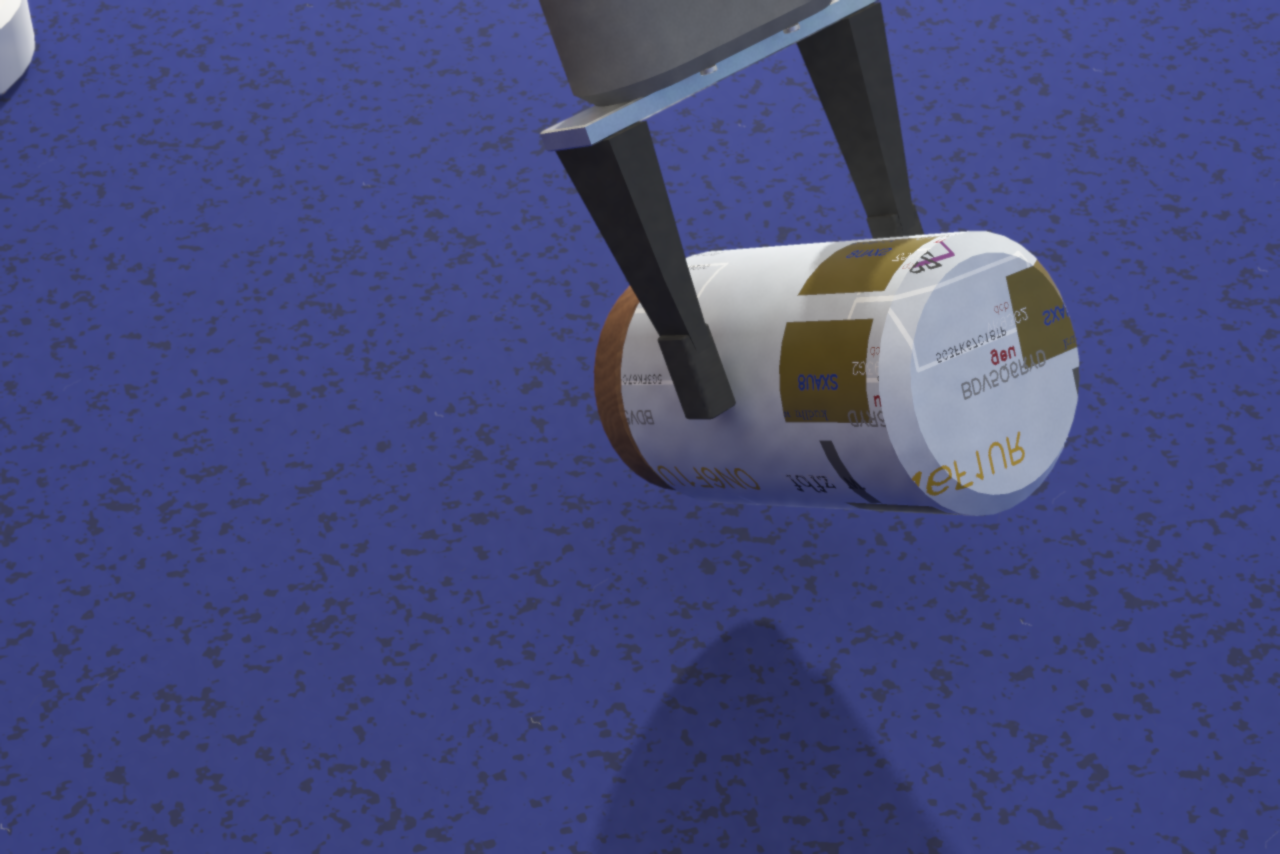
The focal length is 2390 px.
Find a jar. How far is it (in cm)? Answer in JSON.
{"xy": [856, 377], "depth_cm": 64.6}
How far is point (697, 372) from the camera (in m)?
0.674
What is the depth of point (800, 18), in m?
0.684
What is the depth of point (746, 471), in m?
0.700
